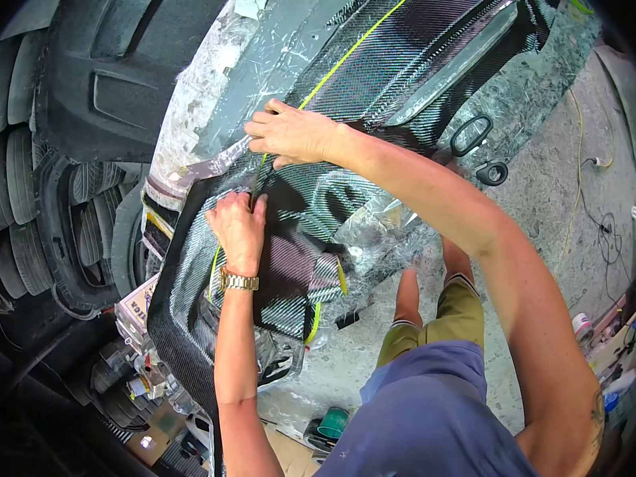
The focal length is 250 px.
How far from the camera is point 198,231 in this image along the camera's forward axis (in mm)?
424

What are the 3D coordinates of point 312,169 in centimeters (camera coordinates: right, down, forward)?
(-0.8, -11.8, 41.0)

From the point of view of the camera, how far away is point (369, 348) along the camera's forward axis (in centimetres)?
150.2

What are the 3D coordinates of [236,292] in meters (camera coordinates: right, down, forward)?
(-0.118, 0.077, 0.335)

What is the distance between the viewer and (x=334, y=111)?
1.069 ft

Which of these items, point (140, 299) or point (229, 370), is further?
point (140, 299)

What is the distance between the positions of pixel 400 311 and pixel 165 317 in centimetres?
76.0

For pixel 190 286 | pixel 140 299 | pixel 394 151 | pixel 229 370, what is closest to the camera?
pixel 394 151

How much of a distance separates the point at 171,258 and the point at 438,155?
1.697ft

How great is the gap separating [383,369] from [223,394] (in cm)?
45.6

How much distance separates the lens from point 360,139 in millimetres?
275

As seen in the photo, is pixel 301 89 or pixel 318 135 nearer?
pixel 318 135

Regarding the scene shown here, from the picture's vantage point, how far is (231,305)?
1.089ft

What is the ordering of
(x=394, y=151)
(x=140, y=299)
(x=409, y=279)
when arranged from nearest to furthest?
(x=394, y=151), (x=140, y=299), (x=409, y=279)

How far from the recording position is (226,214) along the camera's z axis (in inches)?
13.81

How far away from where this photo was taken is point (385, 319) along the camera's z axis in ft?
4.57

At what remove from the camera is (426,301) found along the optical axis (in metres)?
1.25

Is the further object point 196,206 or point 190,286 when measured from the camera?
point 190,286

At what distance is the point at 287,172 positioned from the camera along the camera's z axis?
1.368 ft

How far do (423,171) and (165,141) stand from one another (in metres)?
0.63

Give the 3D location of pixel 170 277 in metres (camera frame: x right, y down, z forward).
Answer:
(-0.320, 0.082, 0.459)

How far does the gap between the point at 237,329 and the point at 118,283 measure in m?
1.81

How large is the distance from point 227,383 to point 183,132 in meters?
0.55
